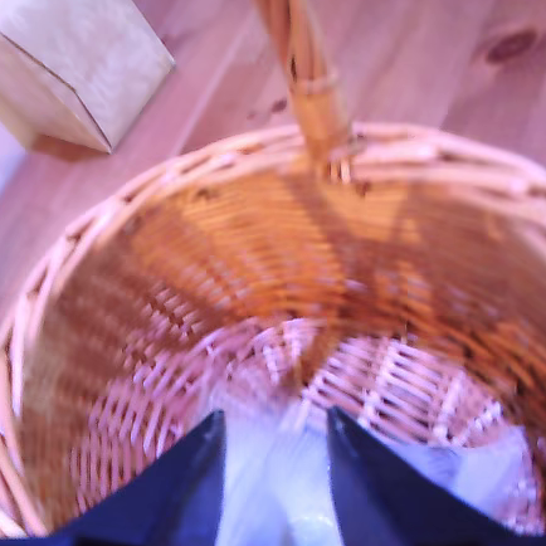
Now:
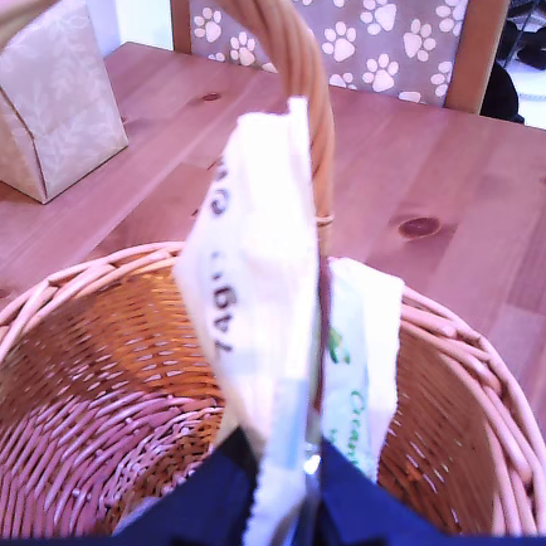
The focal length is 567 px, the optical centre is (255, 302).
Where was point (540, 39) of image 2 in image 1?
out of view
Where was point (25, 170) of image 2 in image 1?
[81, 126]
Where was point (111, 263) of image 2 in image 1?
[124, 199]
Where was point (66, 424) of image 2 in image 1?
[146, 366]
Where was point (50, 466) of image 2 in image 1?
[141, 408]
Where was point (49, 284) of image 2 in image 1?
[68, 239]
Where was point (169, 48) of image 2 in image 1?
out of view
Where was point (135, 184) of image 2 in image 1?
[188, 104]
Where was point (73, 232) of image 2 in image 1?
[140, 173]
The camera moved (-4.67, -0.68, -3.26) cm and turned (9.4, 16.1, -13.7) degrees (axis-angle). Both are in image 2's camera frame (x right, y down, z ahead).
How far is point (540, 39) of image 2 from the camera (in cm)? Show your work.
Same point in image 1: out of view, so can't triangulate
Depth ≈ 131.1 cm
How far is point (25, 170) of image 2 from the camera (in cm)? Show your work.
Same point in image 1: (81, 126)
Lens distortion: small
Corrected for the turn = (81, 126) rotated by (-9.4, -16.1, 13.7) degrees = (-58, 150)
Parallax in x = -58 - 25 = -83 px
Pixels from centre = -58 - 255 = -313 px
Depth = (focal length * move right - pixels from centre * move ahead) / parallax = (567 * (-4.67) - (-313) * (-3.26)) / (-83) = (-2647.89 - 1020.38) / (-83) = -3668.27 / (-83) = 44.2 cm
